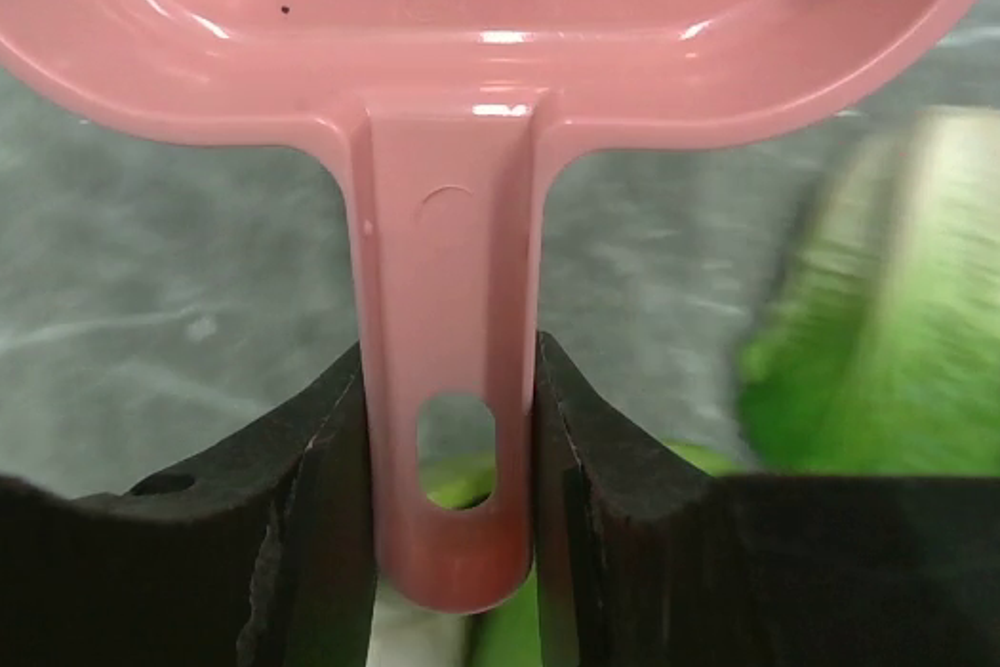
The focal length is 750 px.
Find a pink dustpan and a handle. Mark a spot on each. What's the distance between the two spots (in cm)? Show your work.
Pink dustpan: at (448, 4), depth: about 12.0 cm
Handle: at (440, 195), depth: about 10.6 cm
Difference across the image: about 3.2 cm
Depth difference = 12.0 - 10.6 = 1.4 cm
Distance = sqrt(difference across the image^2 + depth difference^2) = sqrt(3.2^2 + 1.4^2) = 3.5 cm
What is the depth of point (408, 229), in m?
0.107
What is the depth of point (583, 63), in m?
0.117
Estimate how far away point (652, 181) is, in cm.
33.4
